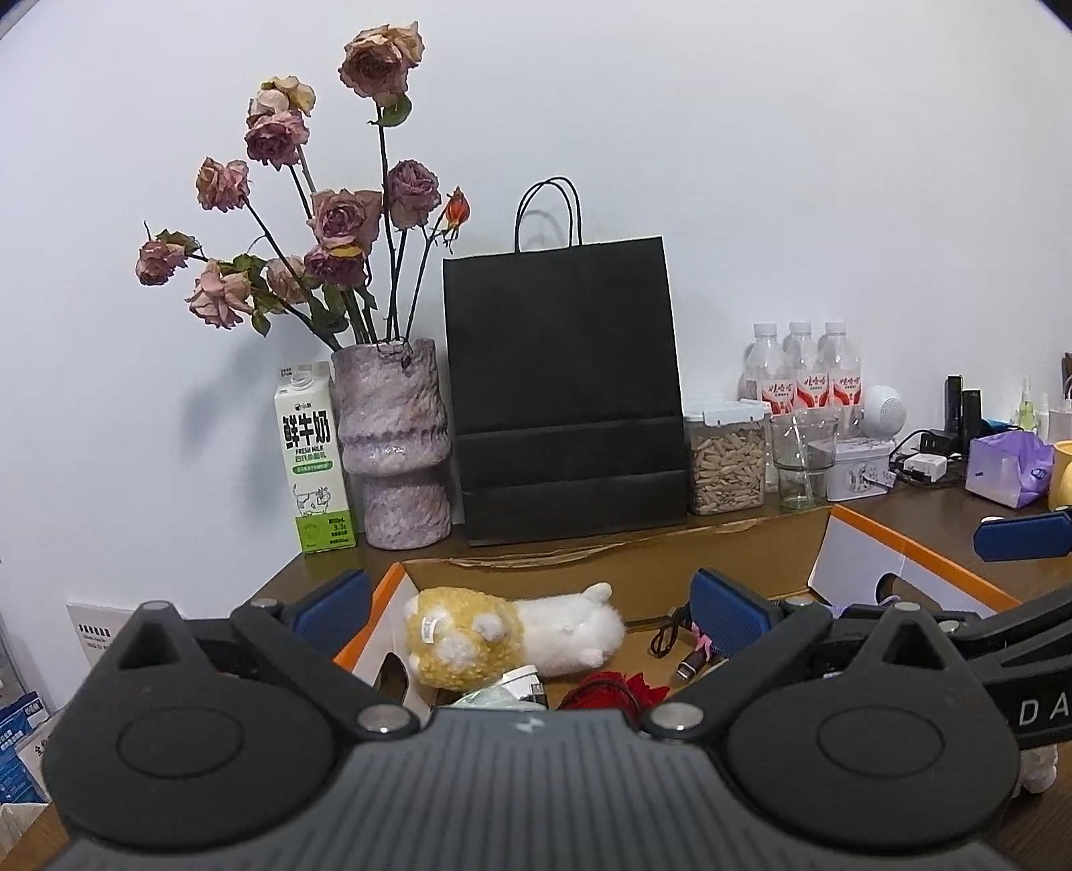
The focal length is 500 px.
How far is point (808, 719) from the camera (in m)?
0.053
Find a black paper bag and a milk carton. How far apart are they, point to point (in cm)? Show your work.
Black paper bag: at (566, 396), depth ~ 55.1 cm
Milk carton: at (312, 462), depth ~ 57.4 cm
Difference in the image plane ~ 31.6 cm
Depth difference = 57.4 - 55.1 = 2.3 cm
Total distance = sqrt(difference in the image plane**2 + depth difference**2) = sqrt(31.6**2 + 2.3**2) = 31.7 cm
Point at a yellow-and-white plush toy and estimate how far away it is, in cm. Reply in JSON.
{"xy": [509, 633], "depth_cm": 24.1}
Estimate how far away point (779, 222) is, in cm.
61.7
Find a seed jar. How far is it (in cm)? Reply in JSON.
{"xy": [726, 459], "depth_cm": 56.2}
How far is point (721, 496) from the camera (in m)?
0.572
